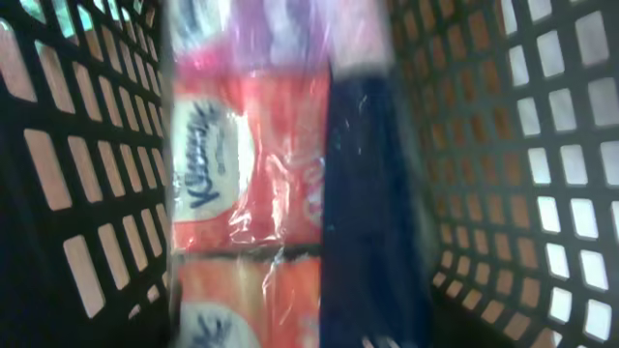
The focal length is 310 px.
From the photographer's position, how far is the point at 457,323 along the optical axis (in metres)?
0.065

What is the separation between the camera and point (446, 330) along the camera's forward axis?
0.069 metres
